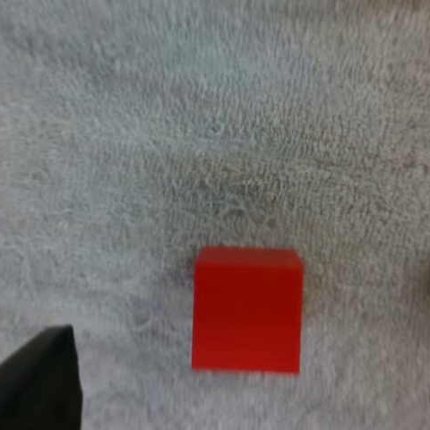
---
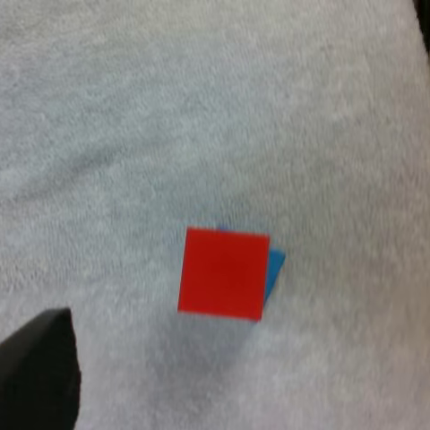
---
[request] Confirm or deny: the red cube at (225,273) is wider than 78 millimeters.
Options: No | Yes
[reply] No
